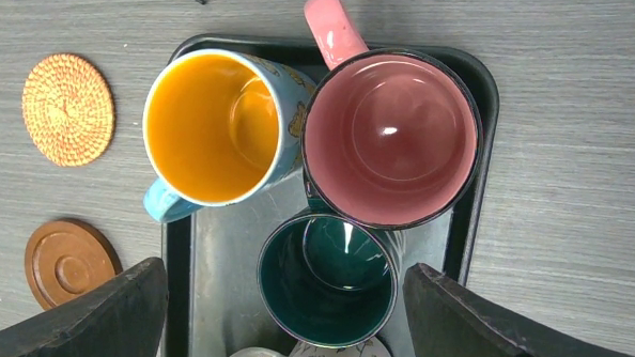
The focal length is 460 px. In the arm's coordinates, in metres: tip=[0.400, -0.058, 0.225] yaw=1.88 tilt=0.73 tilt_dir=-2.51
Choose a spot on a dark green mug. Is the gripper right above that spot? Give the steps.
Dark green mug: at (328, 261)
Spot straight below the gripper: (337, 217)
Gap right in the picture ≈ -0.027 m
Gap up in the picture ≈ -0.059 m
Picture right, in the arm's axes = (cos(yaw), sin(yaw)) = (cos(1.88), sin(1.88)) = (-0.304, 0.953)
Picture up, in the arm's axes = (-sin(yaw), cos(yaw)) = (-0.953, -0.304)
Move = gap right × picture right + gap up × picture up = -0.027 × (-0.304, 0.953) + (-0.059) × (-0.953, -0.304) = (0.064, -0.008) m
Goal = tip + move = (0.400, -0.058) + (0.064, -0.008) = (0.464, -0.066) m
Length of the move = √(0.064² + (-0.008)²) = 0.064 m
Lined up (within 0.02 m)? 0.064 ≥ 0.02, so no
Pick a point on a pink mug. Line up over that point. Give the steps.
Pink mug: at (391, 136)
Spot straight below the gripper: (337, 217)
Gap right in the picture ≈ 0.019 m
Gap up in the picture ≈ 0.039 m
Picture right, in the arm's axes = (cos(yaw), sin(yaw)) = (cos(1.88), sin(1.88)) = (-0.304, 0.953)
Picture up, in the arm's axes = (-sin(yaw), cos(yaw)) = (-0.953, -0.304)
Move = gap right × picture right + gap up × picture up = 0.019 × (-0.304, 0.953) + 0.039 × (-0.953, -0.304) = (-0.043, 0.006) m
Goal = tip + move = (0.400, -0.058) + (-0.043, 0.006) = (0.357, -0.052) m
Length of the move = √((-0.043)² + 0.006²) = 0.043 m
Lined up to begin with (within 0.02 m)? 0.043 ≥ 0.02, so no
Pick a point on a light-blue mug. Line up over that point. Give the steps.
Light-blue mug: at (228, 98)
Spot straight below the gripper: (337, 217)
Gap right in the picture ≈ -0.098 m
Gap up in the picture ≈ 0.066 m
Picture right, in the arm's axes = (cos(yaw), sin(yaw)) = (cos(1.88), sin(1.88)) = (-0.304, 0.953)
Picture up, in the arm's axes = (-sin(yaw), cos(yaw)) = (-0.953, -0.304)
Move = gap right × picture right + gap up × picture up = -0.098 × (-0.304, 0.953) + 0.066 × (-0.953, -0.304) = (-0.033, -0.113) m
Goal = tip + move = (0.400, -0.058) + (-0.033, -0.113) = (0.367, -0.171) m
Length of the move = √((-0.033)² + (-0.113)²) = 0.118 m
Lined up to begin with (within 0.02 m)? 0.118 ≥ 0.02, so no
